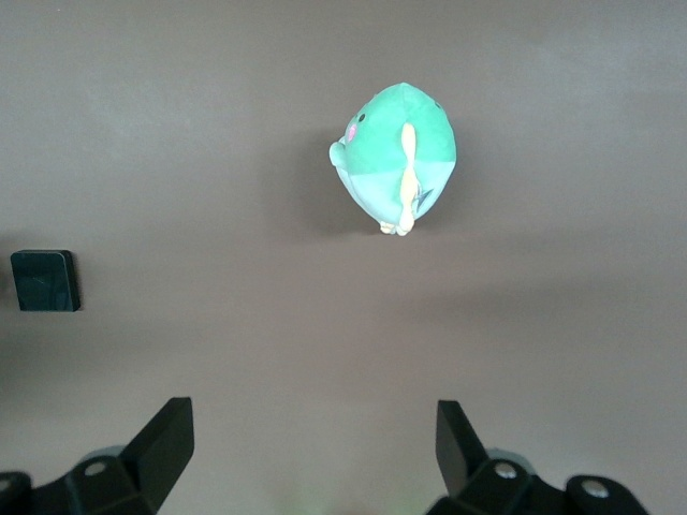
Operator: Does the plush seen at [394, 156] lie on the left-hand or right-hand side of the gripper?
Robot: right
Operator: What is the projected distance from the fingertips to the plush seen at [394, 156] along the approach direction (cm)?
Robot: 20.5
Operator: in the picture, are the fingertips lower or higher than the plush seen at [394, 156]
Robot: lower
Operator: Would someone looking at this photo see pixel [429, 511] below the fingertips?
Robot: yes
